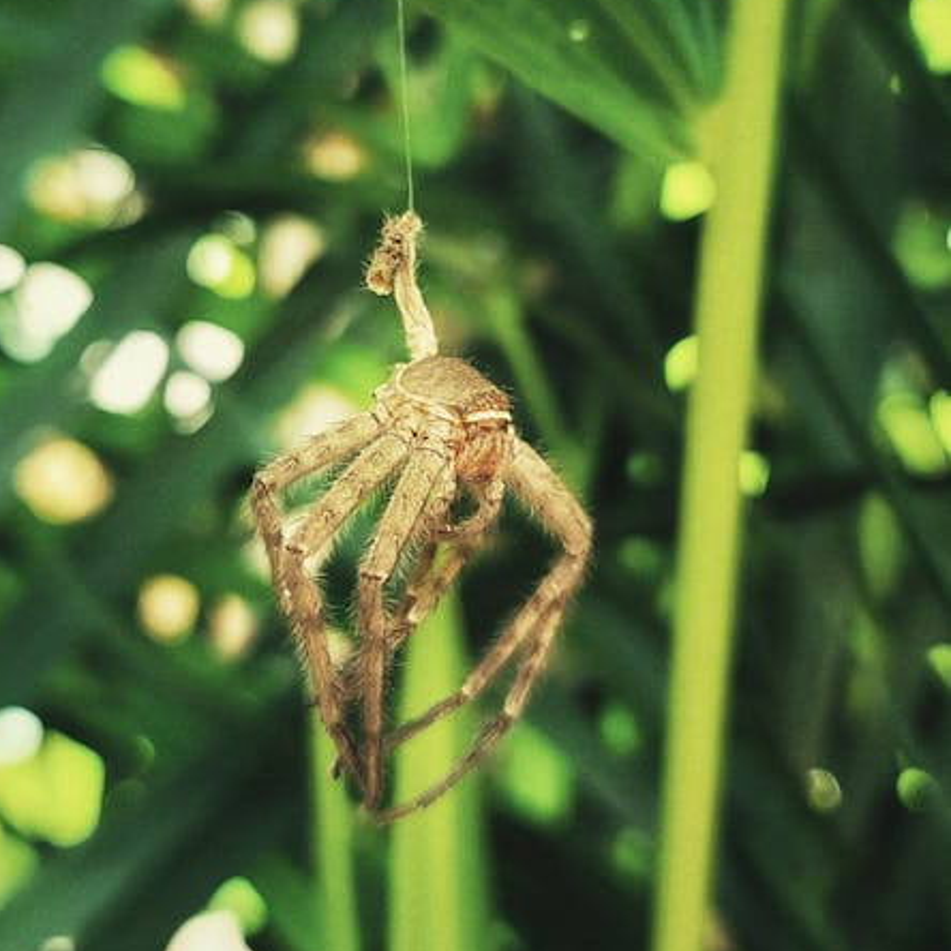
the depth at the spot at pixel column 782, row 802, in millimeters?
about 354 mm
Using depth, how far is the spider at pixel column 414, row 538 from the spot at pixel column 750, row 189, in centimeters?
about 5.3 cm
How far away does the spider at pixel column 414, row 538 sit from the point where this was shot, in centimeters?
about 28.4 cm
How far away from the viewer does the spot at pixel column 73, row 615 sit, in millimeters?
about 357 mm
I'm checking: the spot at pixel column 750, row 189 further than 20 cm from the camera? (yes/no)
yes
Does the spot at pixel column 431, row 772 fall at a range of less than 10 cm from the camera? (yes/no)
no
